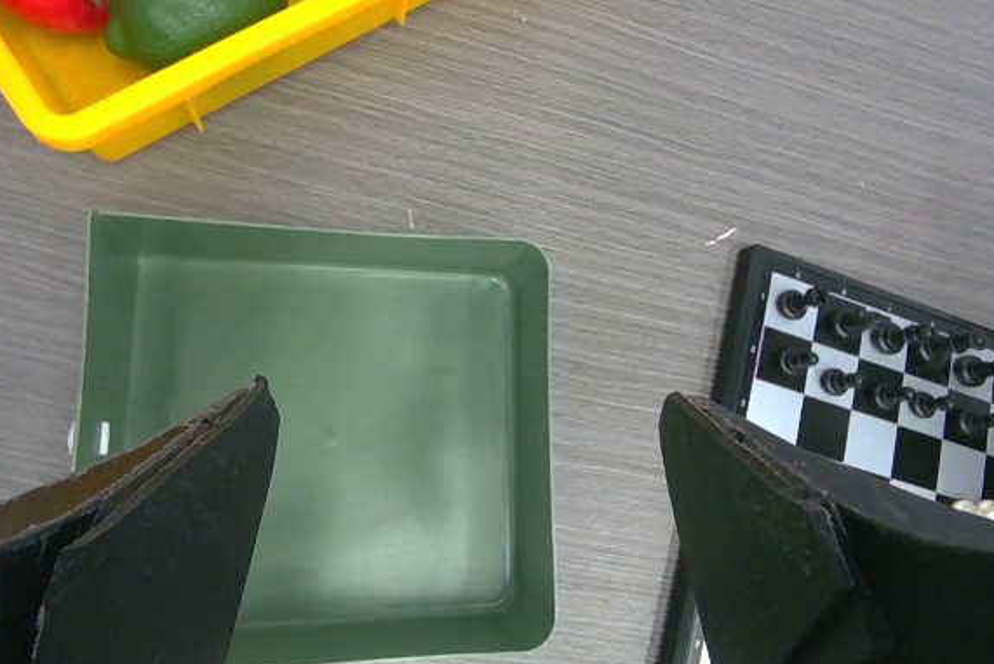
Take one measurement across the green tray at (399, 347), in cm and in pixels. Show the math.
Actual size: about 18.8 cm
Opposite edges: (315, 230), (315, 663)
Size in the image = 663 - 230 = 433 px
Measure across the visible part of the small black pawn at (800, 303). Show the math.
Actual size: about 2.6 cm
Opposite edges: (777, 306), (822, 302)
Size in the image = sqrt((822 - 777)^2 + (306 - 302)^2) = 45 px
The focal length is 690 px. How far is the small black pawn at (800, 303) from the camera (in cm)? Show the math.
Depth = focal length * actual size / size in the image = 690 * 2.6 / 45 = 39.9 cm
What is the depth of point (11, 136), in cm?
33.1
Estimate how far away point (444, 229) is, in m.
0.371
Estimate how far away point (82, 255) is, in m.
0.329
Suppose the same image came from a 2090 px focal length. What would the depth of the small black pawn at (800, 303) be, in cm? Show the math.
Depth = focal length * actual size / size in the image = 2090 * 2.6 / 45 = 120.8 cm
